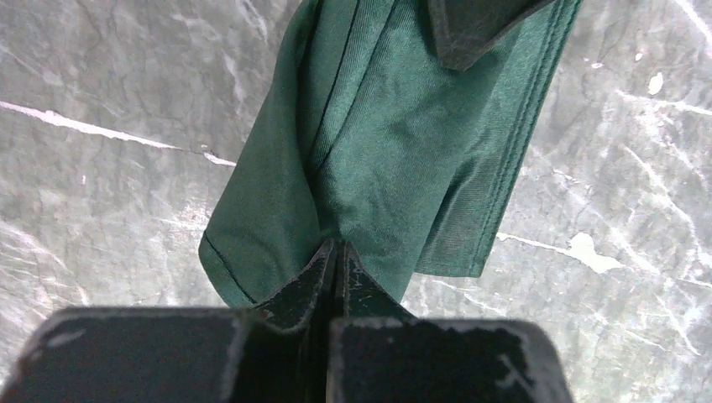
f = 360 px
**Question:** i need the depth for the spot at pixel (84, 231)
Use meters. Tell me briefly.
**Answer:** The estimated depth of the spot at pixel (84, 231) from the camera is 0.172 meters.

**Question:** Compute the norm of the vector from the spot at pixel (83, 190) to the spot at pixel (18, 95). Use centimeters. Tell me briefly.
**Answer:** Straight-line distance, the spot at pixel (83, 190) to the spot at pixel (18, 95): 4.5 centimeters.

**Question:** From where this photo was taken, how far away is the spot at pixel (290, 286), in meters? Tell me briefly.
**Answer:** The range from the camera to the spot at pixel (290, 286) is 0.094 meters.

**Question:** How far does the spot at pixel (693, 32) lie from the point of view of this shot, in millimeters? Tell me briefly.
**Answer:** Relative to the camera, the spot at pixel (693, 32) sits at a depth of 150 millimeters.

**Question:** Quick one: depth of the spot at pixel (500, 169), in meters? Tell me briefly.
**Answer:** From the lens, the spot at pixel (500, 169) is about 0.166 meters away.

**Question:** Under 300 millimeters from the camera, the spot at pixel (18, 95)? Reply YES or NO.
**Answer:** YES.

